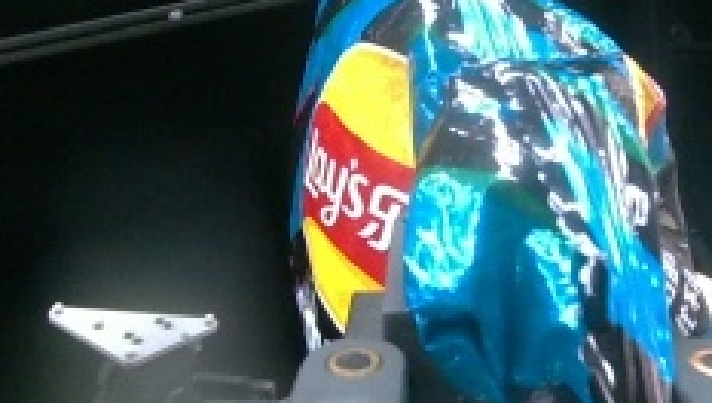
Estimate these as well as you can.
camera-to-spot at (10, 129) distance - 4.1 ft
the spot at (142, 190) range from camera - 4.4 ft
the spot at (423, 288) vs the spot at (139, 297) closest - the spot at (423, 288)
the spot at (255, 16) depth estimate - 4.3 ft
